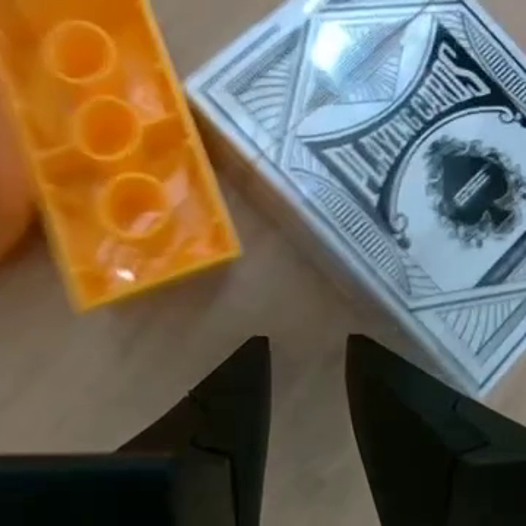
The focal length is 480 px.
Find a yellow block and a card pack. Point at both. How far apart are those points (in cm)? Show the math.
Yellow block: at (119, 162), depth ≈ 8.8 cm
Card pack: at (433, 192), depth ≈ 10.0 cm
Difference across the image ≈ 6.3 cm
Depth difference = 10.0 − 8.8 = 1.2 cm
Distance = √(difference across the image² + depth difference²) = √(6.3² + 1.2²) = 6.4 cm
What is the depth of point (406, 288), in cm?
9.7
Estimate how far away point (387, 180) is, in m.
0.098
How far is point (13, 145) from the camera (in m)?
0.084
